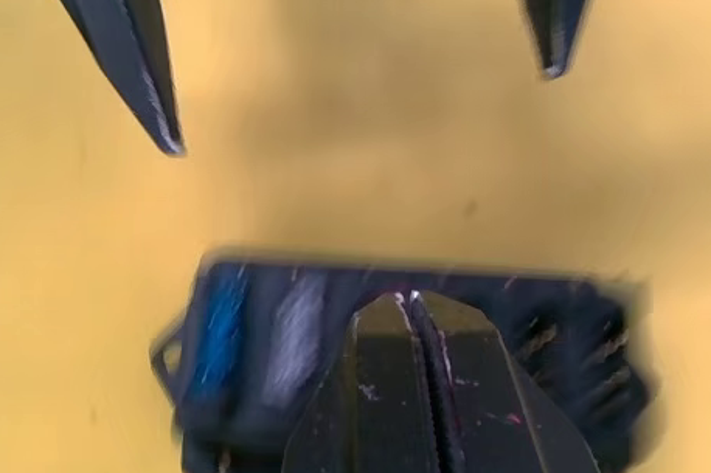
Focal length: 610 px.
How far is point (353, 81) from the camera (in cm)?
17.0
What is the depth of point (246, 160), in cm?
16.2
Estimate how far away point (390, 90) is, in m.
0.169
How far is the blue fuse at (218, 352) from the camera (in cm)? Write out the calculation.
Physical span ≈ 2.7 cm
Endpoints: (209, 398), (234, 273)
Apparent span = √((234 - 209)² + (398 - 273)²) = 127 px
Depth = focal length · physical span / apparent span = 610 · 2.7 / 127 = 13.0 cm
